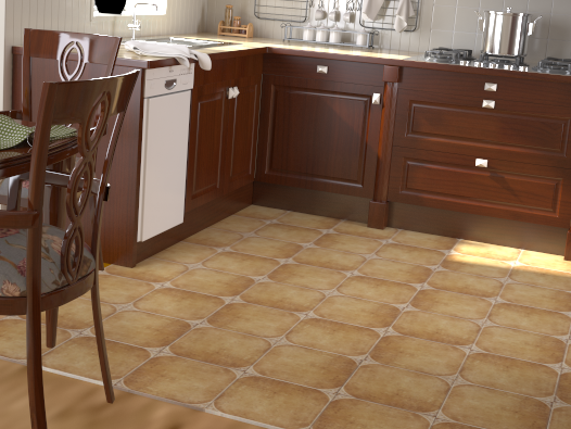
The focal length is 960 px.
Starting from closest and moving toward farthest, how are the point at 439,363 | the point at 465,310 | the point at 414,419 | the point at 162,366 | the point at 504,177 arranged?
the point at 414,419 → the point at 162,366 → the point at 439,363 → the point at 465,310 → the point at 504,177

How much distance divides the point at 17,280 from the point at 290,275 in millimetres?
2029

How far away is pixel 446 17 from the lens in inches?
194

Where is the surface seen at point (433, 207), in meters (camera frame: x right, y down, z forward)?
(0.69, -0.03, 4.55)

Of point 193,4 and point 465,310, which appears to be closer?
point 465,310

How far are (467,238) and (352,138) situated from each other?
2.34ft

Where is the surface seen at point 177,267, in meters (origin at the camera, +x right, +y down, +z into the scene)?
(-0.43, 0.21, 3.78)

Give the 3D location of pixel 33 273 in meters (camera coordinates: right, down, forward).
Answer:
(-0.49, 0.11, 1.85)

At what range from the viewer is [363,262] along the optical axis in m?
4.06

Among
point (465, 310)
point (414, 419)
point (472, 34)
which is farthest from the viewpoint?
point (472, 34)

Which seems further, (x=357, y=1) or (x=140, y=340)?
(x=357, y=1)

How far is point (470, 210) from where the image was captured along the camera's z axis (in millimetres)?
4498

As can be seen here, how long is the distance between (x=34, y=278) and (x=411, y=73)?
9.59ft

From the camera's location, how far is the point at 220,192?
4.45 metres

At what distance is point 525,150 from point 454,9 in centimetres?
96

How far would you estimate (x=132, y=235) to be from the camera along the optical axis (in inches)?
145

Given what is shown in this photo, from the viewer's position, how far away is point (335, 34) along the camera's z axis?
5.01 meters

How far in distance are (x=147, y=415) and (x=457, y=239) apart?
235 cm

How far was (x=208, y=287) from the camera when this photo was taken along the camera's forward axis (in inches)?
141

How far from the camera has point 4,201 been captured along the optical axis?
2.66 metres

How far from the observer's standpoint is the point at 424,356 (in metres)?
3.10

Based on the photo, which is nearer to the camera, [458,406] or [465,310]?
[458,406]

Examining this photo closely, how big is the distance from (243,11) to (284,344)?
8.83ft
